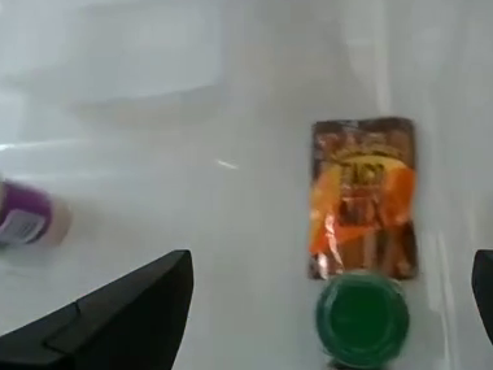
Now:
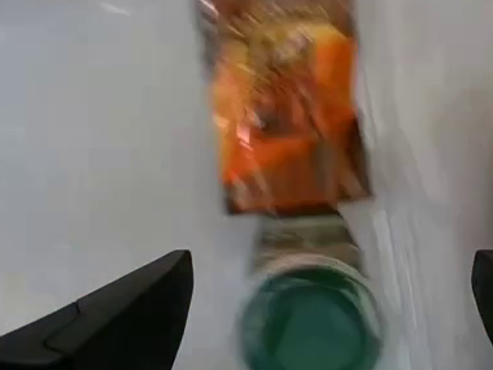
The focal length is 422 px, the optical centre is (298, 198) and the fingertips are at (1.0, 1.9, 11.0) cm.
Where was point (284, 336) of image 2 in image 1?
[341, 321]
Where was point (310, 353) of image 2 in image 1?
[359, 333]
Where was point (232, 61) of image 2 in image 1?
[330, 176]
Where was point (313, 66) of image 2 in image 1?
[384, 183]
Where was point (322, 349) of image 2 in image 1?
[367, 331]
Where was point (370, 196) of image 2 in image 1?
[417, 277]
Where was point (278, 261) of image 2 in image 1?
[338, 279]
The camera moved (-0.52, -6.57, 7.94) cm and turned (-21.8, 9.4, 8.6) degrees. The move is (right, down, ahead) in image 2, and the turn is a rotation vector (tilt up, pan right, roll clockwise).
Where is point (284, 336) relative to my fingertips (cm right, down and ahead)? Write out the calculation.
Same point in image 1: (341, 321)
Lens distortion: small
Corrected for the turn = (341, 321) rotated by (21.8, -9.4, -8.6) degrees = (276, 155)
Disparity in y = 155 − 336 = -181 px
Pixels from centre = 155 − 198 = -43 px
Depth = (focal length × move down − pixels from centre × move ahead) ÷ disparity = (422 × (-6.57) − (-43) × 7.94) ÷ (-181) = (-2772.54 − (-341.42)) ÷ (-181) = -2431.12 ÷ (-181) = 13.4 cm
Right of the camera = (x − centre x) × depth ÷ focal length = (284 − 298) × 13.4 ÷ 422 = -0.4 cm
Down from the camera = (y − centre y) × depth ÷ focal length = (336 − 198) × 13.4 ÷ 422 = 4.4 cm
From the fingertips = (right, down, depth) − fingertips = (-0.4, 4.4, 13.4) − (1.0, 1.9, 11.0) = (-1.4, 2.5, 2.4) cm
Between the fingers? no
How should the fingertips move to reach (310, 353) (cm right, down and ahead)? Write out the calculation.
Same point in image 1: (359, 333)
Lens distortion: small
Corrected for the turn = (359, 333) rotated by (21.8, -9.4, -8.6) degrees = (294, 163)
Disparity in y = 163 − 353 = -190 px
Pixels from centre = 163 − 198 = -35 px
Depth = (focal length × move down − pixels from centre × move ahead) ÷ disparity = (422 × (-6.57) − (-35) × 7.94) ÷ (-190) = (-2772.54 − (-277.9)) ÷ (-190) = -2494.64 ÷ (-190) = 13.1 cm
Right of the camera = (x − centre x) × depth ÷ focal length = (310 − 298) × 13.1 ÷ 422 = 0.4 cm
Down from the camera = (y − centre y) × depth ÷ focal length = (353 − 198) × 13.1 ÷ 422 = 4.8 cm
From the fingertips = (right, down, depth) − fingertips = (0.4, 4.8, 13.1) − (1.0, 1.9, 11.0) = (-0.6, 2.9, 2.1) cm
Between the fingers? no
